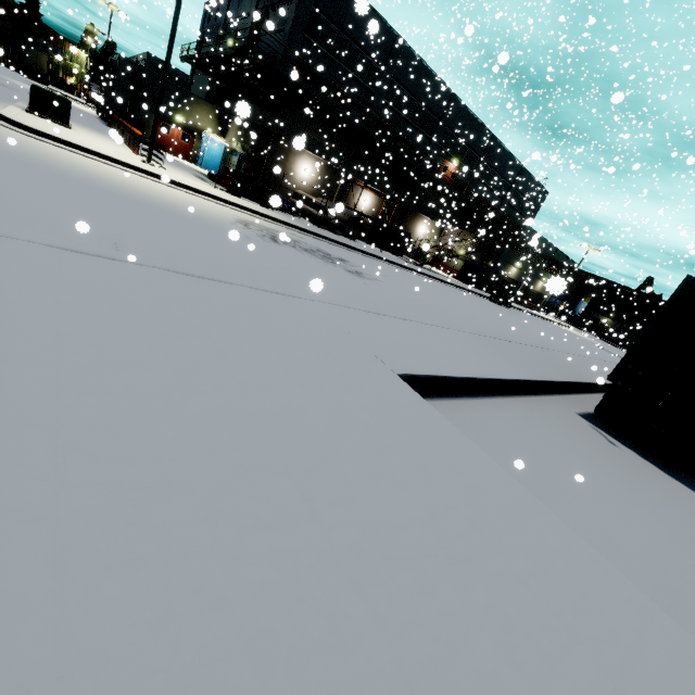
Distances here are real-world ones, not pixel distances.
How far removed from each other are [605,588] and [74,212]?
29.8ft

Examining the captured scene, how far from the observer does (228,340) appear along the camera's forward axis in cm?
383

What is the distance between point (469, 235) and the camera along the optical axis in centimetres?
3894

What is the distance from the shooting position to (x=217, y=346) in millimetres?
3600

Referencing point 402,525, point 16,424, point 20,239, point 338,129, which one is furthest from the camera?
point 338,129

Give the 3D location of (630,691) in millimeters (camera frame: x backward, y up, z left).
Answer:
(-2021, -1999, -1646)

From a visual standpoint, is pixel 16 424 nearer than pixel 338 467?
Yes

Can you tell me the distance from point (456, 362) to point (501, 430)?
61.5 inches

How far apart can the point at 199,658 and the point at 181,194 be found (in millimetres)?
15185

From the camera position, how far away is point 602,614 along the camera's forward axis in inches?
97.1

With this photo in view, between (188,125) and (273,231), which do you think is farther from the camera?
(188,125)

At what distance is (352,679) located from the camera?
59.6 inches

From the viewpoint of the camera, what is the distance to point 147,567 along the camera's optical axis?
5.15 ft

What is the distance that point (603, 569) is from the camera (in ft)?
9.64

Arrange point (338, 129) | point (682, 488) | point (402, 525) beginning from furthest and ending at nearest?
point (338, 129) → point (682, 488) → point (402, 525)

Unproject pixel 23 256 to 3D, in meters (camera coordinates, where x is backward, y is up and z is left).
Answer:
(-3.62, 0.94, 3.37)

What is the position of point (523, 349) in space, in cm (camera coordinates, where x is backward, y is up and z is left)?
(-1234, -6, -627)

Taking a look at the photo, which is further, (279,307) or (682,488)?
(682,488)

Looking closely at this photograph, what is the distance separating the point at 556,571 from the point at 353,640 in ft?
6.29

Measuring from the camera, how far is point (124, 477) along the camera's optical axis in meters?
1.91

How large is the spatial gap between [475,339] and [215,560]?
9.52 meters

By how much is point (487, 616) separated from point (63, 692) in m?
2.05

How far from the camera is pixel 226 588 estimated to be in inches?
64.1
